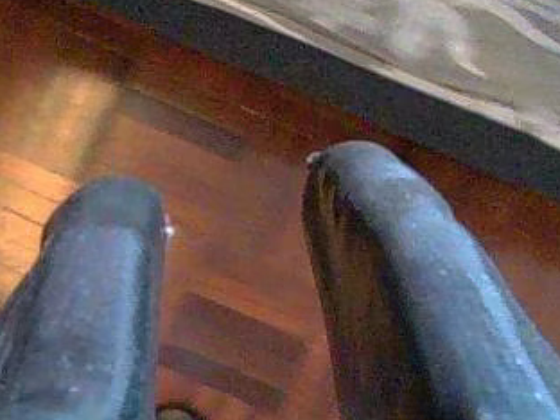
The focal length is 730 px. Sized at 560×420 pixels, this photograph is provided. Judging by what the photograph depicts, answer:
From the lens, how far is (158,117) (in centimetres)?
69.8

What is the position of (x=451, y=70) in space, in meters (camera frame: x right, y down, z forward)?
(0.114, -0.093, 0.503)

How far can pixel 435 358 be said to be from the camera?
2.38 inches

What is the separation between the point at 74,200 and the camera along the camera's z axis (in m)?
0.081

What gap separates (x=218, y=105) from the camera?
0.706 m

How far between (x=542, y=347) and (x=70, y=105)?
0.674m

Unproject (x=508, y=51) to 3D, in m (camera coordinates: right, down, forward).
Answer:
(0.138, -0.096, 0.457)

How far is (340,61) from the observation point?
1.799ft

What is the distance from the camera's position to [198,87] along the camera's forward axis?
2.313ft

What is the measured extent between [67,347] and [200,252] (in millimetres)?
638

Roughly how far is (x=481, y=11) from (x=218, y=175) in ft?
1.106

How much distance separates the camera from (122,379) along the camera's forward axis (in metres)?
0.060

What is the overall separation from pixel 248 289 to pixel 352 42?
0.282 m

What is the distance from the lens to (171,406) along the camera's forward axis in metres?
0.670

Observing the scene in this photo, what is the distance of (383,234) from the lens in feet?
0.237

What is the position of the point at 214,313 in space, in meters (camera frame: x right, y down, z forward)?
(-0.066, 0.102, 0.690)

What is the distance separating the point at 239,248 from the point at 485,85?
0.291 m

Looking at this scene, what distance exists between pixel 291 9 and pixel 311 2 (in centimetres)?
2.3
